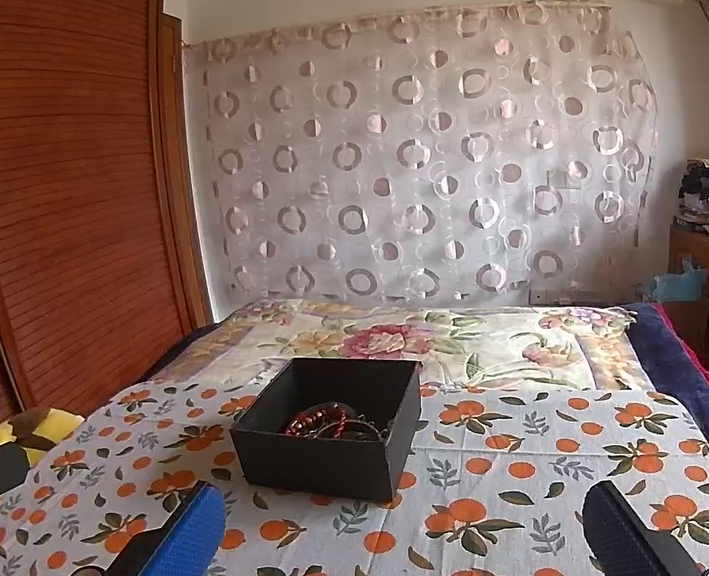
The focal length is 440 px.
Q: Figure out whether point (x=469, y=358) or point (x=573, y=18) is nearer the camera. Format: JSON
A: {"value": "point (x=469, y=358)"}
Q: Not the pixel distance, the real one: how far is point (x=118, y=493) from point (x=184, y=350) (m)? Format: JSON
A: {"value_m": 0.98}
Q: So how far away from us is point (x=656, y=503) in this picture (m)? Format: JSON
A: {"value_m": 0.24}
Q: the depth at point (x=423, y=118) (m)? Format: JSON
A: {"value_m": 2.01}
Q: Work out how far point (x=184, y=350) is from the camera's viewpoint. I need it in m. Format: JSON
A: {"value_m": 1.27}
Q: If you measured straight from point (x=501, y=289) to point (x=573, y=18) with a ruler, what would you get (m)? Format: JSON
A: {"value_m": 1.47}
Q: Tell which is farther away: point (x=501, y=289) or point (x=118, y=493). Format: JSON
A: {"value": "point (x=501, y=289)"}
